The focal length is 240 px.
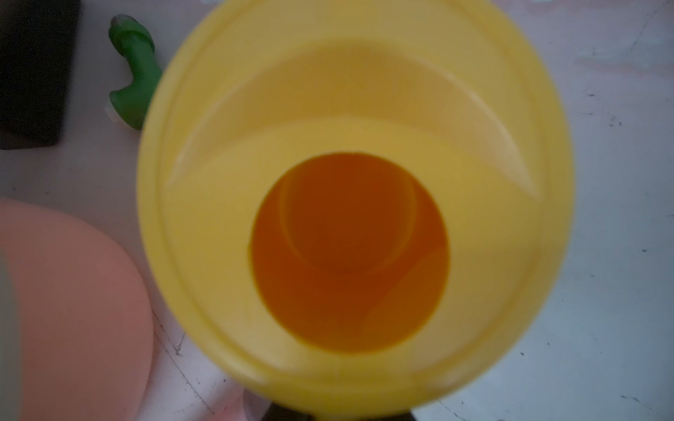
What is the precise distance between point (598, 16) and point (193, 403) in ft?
1.419

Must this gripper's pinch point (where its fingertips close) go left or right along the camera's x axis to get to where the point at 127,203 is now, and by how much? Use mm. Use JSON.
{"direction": "left", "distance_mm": 155}

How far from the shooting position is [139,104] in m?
0.169

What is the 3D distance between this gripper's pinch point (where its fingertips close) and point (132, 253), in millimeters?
164

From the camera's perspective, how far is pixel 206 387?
0.501ft

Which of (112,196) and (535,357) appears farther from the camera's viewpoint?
(112,196)

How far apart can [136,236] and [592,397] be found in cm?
32.5

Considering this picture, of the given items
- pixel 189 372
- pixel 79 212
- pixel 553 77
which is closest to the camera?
pixel 189 372

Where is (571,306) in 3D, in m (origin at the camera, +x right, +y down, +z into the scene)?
(0.164, 0.065, 0.163)

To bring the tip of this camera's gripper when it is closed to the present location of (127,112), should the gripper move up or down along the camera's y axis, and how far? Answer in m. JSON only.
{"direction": "up", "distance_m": 0.113}

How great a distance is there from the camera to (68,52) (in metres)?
0.194

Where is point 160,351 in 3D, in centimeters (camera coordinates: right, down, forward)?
(-11.5, 9.0, 15.7)

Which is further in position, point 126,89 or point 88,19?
point 88,19

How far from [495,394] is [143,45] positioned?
0.343 meters

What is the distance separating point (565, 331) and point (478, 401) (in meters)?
0.075

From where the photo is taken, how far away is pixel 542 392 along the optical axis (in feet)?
0.500

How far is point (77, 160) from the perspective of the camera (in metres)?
0.183

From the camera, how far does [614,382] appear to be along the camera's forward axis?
0.154m

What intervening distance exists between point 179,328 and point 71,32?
0.805ft

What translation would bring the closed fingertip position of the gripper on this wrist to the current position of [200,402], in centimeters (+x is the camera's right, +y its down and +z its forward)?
(-8.6, 6.7, 5.6)

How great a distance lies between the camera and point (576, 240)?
172 millimetres

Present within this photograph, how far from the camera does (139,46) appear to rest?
180 mm

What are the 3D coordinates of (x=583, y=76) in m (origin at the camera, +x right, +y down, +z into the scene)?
(0.211, -0.102, 0.199)

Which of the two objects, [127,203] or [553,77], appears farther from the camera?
[553,77]

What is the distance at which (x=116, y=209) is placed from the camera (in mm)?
176

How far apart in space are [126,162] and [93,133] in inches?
1.52

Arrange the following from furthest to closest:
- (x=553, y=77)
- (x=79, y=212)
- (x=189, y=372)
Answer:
1. (x=553, y=77)
2. (x=79, y=212)
3. (x=189, y=372)
